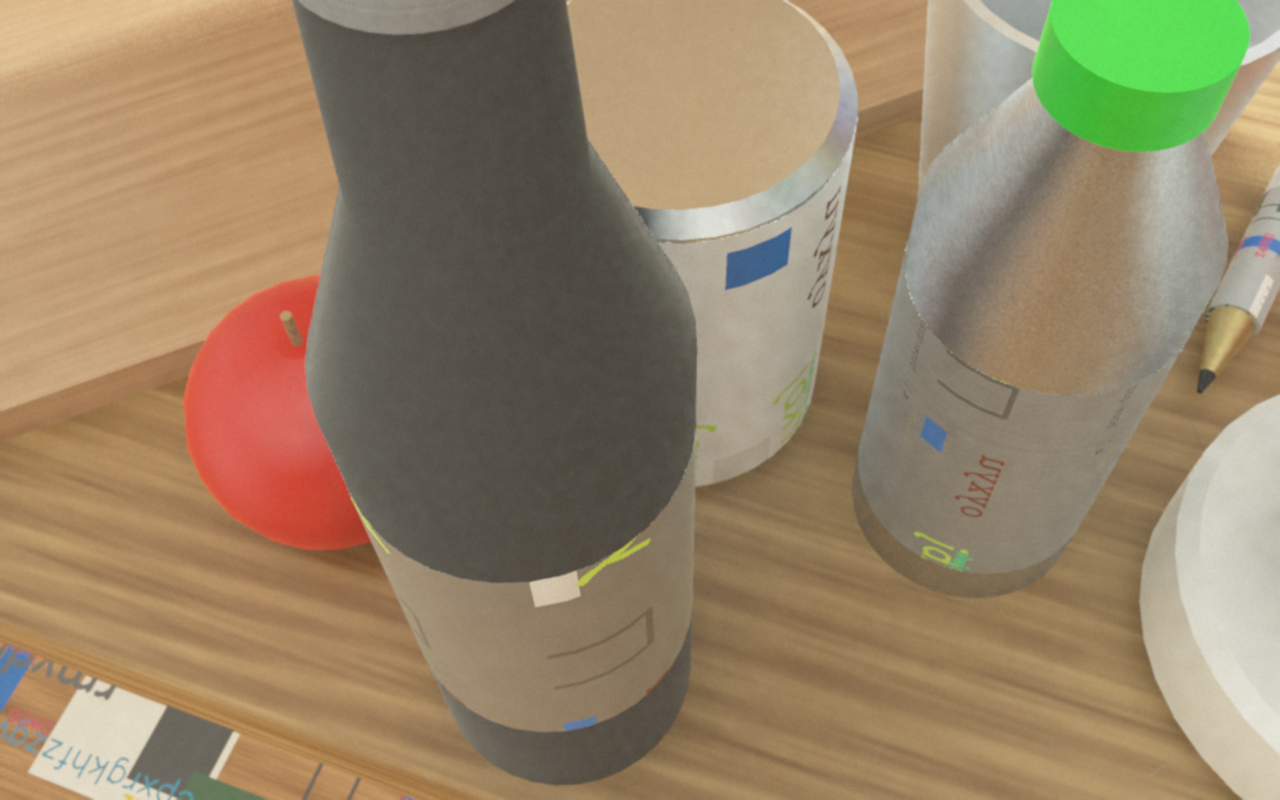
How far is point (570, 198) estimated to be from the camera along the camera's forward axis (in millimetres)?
163

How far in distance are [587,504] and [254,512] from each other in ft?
0.450

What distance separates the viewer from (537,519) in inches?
7.47

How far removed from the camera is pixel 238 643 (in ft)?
1.067

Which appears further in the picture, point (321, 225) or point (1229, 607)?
point (321, 225)

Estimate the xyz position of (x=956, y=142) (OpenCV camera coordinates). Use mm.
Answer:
(59, -48, 247)

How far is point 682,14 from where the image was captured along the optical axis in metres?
0.279

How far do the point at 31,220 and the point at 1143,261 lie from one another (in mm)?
305

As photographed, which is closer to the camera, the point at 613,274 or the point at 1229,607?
the point at 613,274

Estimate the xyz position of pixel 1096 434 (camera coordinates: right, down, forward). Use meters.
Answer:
(0.089, 0.007, 0.260)

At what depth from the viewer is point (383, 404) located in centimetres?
17.9

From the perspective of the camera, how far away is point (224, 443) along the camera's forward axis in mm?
295

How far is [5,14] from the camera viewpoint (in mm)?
426

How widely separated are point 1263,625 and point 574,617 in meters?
0.158

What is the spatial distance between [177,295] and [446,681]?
157mm

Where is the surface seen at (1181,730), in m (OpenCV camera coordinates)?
(0.126, 0.077, 0.308)

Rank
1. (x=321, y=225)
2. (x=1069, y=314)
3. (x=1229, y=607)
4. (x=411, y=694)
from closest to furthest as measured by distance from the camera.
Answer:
(x=1069, y=314)
(x=1229, y=607)
(x=411, y=694)
(x=321, y=225)

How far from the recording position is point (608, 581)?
0.711 feet

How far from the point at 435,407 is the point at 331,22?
5.8cm

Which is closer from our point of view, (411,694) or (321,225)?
(411,694)

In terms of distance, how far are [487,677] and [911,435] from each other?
103mm

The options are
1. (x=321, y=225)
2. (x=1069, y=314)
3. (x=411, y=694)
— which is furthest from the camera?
(x=321, y=225)

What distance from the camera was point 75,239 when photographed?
14.83 inches
